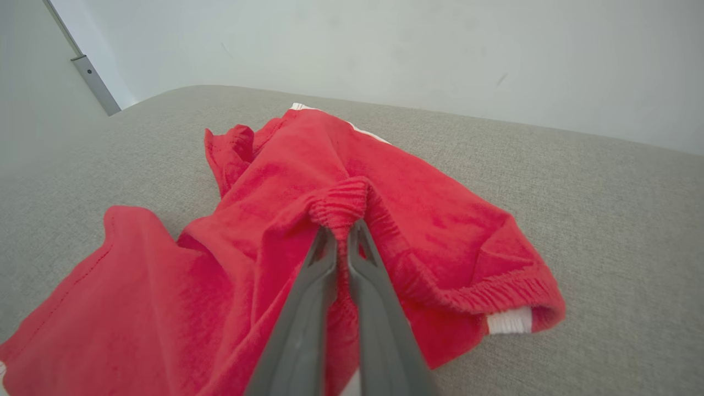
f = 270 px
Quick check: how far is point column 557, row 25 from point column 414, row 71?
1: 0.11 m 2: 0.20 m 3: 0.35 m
2
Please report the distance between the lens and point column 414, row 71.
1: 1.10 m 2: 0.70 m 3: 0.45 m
3
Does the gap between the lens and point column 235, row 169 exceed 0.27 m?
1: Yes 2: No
2
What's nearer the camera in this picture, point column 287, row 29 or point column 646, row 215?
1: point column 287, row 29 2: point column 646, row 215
2
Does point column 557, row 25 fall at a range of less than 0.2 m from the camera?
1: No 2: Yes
1
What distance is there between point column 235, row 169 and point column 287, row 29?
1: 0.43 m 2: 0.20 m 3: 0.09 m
1
